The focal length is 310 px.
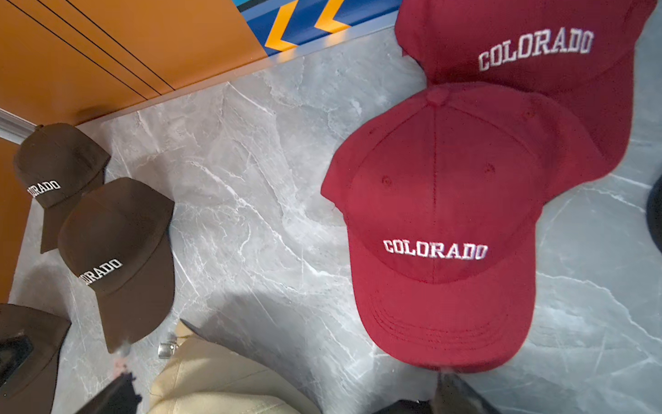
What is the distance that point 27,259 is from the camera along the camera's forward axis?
54.2 centimetres

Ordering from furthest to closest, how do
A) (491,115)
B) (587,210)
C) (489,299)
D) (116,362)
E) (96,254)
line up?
(116,362)
(96,254)
(587,210)
(489,299)
(491,115)

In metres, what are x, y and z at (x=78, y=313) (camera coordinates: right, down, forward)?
(-0.434, 0.170, 0.461)

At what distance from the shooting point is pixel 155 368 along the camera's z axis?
0.390 metres

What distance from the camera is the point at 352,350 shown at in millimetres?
330

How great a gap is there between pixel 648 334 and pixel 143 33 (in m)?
0.653

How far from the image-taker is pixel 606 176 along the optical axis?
0.314 m

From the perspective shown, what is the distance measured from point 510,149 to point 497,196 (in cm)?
3.2

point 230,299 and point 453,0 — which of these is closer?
point 453,0

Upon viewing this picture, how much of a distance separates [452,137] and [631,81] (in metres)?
0.202

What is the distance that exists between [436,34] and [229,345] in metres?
0.402

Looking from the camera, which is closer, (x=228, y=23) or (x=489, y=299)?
(x=489, y=299)

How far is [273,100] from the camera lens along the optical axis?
1.487ft

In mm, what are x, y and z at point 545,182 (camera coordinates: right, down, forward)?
(160, -17, 262)

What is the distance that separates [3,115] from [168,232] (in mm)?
527

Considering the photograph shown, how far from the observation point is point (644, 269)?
289 mm

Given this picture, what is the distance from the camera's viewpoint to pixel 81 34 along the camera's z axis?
425 mm

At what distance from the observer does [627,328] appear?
0.922ft

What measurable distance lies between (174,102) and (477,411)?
1.932 ft

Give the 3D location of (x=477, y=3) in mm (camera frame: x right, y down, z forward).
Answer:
(124, -163, 292)

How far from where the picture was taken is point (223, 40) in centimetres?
46.6

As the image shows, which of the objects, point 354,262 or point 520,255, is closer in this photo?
point 520,255

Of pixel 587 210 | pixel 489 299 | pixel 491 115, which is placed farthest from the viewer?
pixel 587 210
